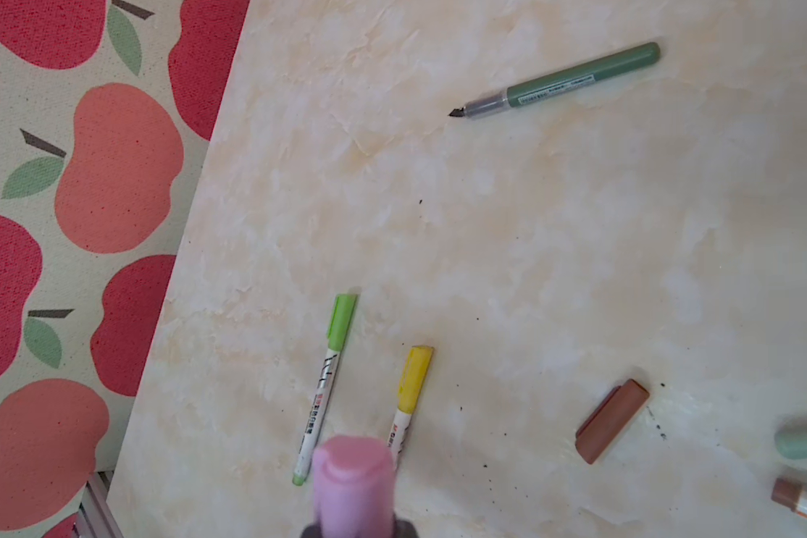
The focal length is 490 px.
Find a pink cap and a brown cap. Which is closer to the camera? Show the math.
Pink cap: at (356, 474), depth ≈ 8.1 cm
Brown cap: at (626, 398), depth ≈ 22.7 cm
Comparison: 8.1 < 22.7
Closer: pink cap
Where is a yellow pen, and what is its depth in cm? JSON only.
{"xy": [418, 359], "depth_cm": 30.9}
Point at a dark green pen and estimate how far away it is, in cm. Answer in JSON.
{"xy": [635, 58], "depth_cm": 25.3}
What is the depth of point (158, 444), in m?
0.531
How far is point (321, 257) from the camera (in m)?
0.404
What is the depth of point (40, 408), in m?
0.581
